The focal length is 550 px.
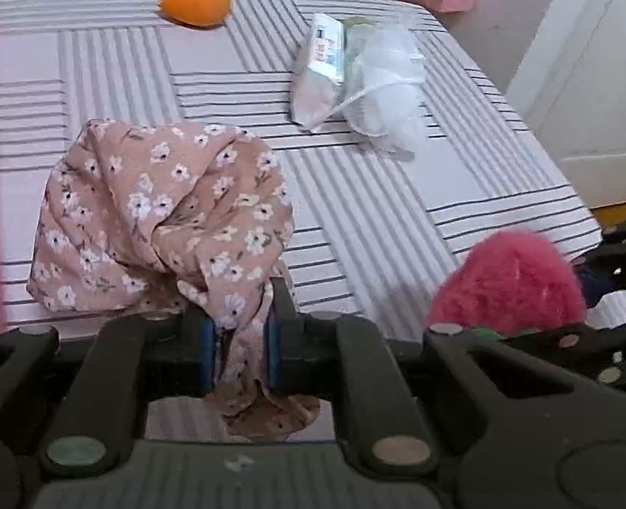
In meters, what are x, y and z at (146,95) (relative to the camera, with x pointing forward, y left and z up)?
(0.323, 0.103, 0.098)

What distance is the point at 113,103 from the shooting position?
311 millimetres

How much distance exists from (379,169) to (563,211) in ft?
0.477

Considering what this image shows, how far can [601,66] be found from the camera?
0.936 m

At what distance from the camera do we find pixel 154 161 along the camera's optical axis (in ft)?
0.434

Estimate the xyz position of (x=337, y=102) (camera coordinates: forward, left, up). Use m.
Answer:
(0.325, -0.016, 0.091)

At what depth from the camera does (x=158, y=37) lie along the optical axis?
362 millimetres

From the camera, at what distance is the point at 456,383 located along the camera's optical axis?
86 mm

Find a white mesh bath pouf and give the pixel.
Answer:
(385, 80)

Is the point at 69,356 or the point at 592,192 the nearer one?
the point at 69,356

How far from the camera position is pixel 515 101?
940 mm

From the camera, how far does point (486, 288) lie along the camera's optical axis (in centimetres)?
20.6

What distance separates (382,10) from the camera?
0.476m

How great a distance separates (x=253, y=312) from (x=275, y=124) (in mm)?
232

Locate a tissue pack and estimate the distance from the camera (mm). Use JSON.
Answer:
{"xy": [321, 65], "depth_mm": 315}

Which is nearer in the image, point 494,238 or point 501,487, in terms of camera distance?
point 501,487

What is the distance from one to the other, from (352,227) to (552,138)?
0.941 metres

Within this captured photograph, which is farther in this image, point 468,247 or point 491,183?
point 491,183
